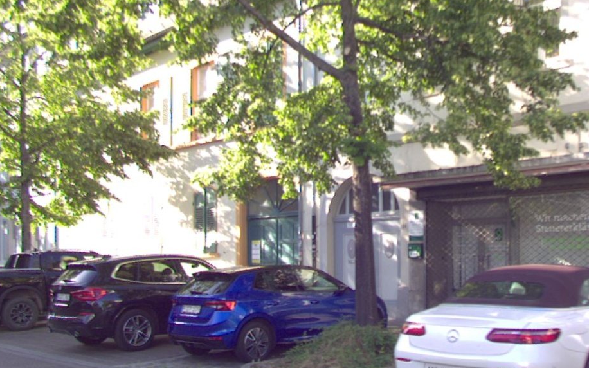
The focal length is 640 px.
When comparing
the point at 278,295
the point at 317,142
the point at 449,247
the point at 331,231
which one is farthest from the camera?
the point at 331,231

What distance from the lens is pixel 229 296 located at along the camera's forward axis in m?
9.47

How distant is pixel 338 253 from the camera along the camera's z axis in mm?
16739

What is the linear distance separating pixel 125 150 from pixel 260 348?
9.60 m

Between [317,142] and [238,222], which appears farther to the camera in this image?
[238,222]

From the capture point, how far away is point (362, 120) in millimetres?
9749

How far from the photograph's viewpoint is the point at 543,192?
1228 centimetres

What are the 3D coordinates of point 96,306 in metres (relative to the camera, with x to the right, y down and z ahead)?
(-3.27, 2.00, 10.96)

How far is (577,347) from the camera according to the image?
5.24 m

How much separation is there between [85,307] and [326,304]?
409 cm

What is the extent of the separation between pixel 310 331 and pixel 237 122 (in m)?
3.60

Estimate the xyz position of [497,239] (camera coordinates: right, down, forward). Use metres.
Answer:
(4.50, 1.17, 13.81)

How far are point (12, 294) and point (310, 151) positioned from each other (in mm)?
7975

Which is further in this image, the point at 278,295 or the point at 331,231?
the point at 331,231

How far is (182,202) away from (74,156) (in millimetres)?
4497

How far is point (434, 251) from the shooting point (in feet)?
47.0

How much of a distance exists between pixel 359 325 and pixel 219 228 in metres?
11.6

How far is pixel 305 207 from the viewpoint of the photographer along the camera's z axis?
17350 millimetres

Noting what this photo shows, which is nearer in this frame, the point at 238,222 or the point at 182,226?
the point at 238,222

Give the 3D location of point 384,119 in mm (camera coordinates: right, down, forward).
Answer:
(1760, -1190, 12473)

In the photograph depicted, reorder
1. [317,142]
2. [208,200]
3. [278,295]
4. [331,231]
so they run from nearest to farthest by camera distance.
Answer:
[278,295], [317,142], [331,231], [208,200]

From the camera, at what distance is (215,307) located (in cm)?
948

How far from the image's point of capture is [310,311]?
10231mm
